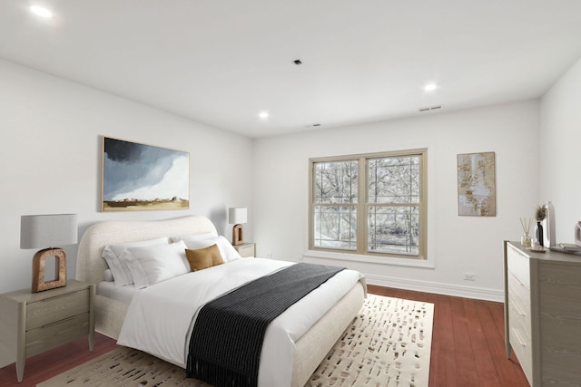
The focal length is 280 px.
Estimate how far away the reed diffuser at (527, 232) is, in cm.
221.3
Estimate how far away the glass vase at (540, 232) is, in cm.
217.0
